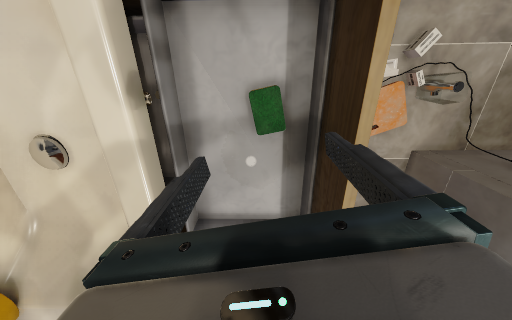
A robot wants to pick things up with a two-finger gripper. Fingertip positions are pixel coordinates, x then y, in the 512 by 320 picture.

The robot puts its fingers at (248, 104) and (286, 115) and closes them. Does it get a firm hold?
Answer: Yes

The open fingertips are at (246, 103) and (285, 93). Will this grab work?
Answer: Yes

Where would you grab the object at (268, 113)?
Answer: [[248, 114], [287, 105]]

